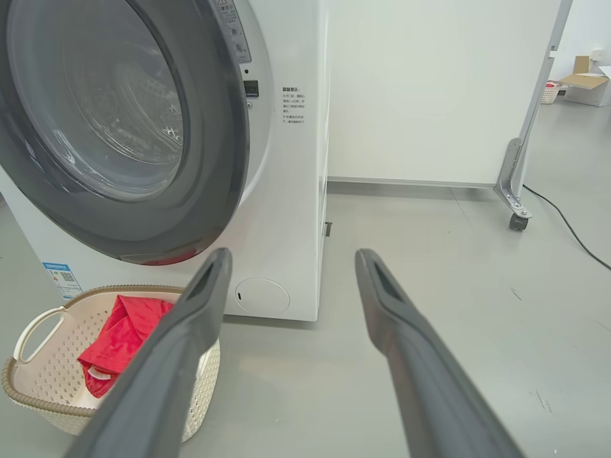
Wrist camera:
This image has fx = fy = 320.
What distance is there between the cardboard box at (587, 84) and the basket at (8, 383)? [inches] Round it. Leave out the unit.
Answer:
123
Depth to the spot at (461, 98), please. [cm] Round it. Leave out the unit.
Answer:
88
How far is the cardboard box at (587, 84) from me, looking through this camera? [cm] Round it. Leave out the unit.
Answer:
218
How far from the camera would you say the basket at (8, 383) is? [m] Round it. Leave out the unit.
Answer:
0.34
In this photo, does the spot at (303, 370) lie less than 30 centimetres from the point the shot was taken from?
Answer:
no
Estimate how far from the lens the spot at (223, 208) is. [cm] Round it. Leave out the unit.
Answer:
35
